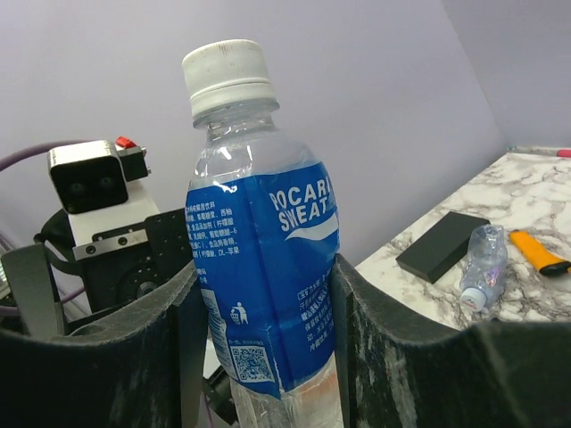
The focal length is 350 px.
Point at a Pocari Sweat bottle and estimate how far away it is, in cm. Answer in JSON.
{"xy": [262, 223], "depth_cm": 10.4}
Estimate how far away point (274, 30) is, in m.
0.706
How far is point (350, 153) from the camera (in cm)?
79.9
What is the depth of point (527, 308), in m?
0.481
